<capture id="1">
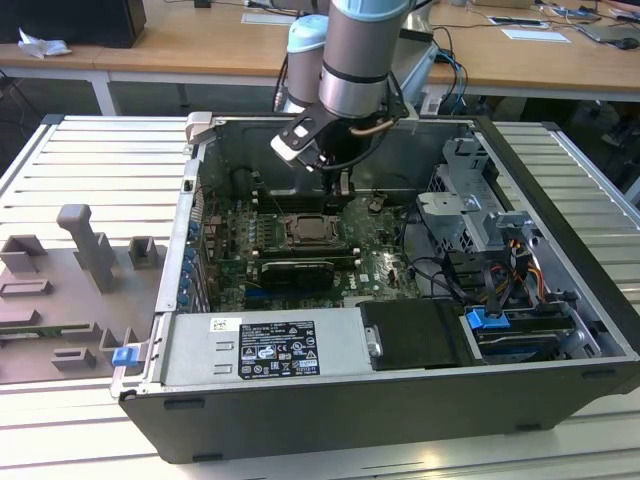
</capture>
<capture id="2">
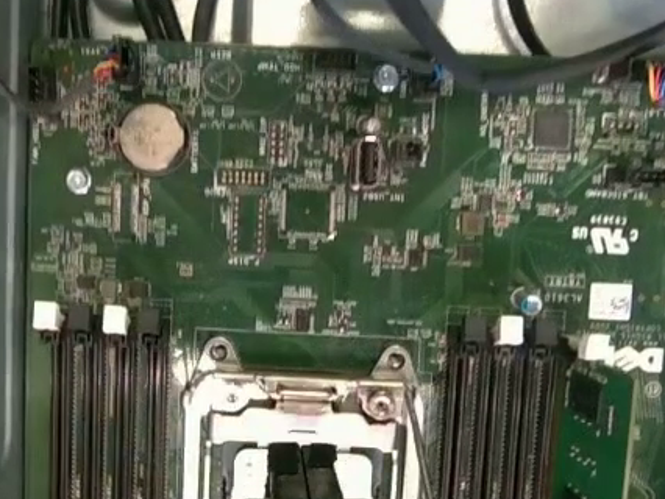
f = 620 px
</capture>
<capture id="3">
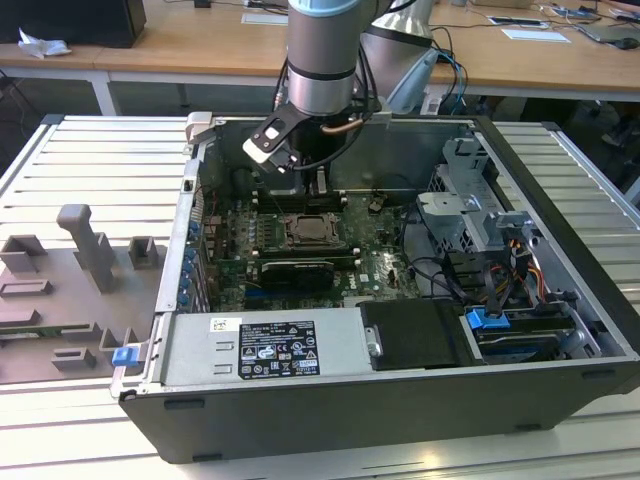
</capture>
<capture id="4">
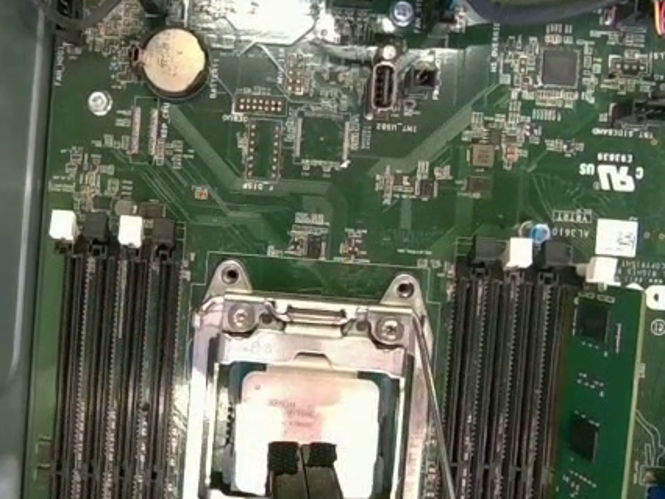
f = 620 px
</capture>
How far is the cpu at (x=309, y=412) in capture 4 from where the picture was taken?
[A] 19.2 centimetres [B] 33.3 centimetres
A
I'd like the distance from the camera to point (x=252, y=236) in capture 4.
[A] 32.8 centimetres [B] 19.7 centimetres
B
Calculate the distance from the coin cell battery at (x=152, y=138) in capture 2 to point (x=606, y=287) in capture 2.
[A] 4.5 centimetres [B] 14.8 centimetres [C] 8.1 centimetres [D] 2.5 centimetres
B
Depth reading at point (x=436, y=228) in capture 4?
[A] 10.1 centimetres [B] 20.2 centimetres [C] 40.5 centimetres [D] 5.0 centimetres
B
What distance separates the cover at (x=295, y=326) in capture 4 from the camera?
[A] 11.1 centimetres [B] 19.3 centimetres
B
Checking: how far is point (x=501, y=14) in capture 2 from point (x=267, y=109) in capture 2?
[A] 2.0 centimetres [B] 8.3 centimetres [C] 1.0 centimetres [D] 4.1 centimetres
B
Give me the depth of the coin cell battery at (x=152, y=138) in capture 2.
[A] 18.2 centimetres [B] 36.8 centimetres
A
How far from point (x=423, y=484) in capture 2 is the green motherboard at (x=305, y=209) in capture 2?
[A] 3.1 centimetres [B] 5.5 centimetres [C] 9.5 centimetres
C
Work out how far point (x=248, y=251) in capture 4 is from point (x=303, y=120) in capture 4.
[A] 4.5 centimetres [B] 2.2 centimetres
A
